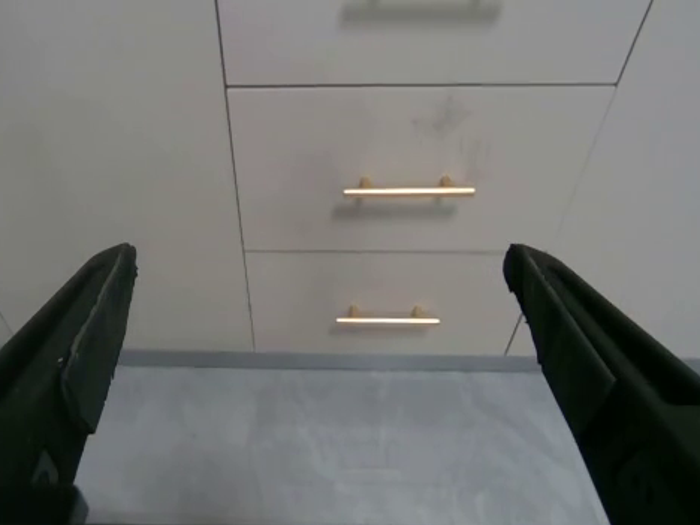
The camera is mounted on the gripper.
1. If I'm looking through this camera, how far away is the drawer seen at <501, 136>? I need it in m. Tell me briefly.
Looks like 0.56 m.
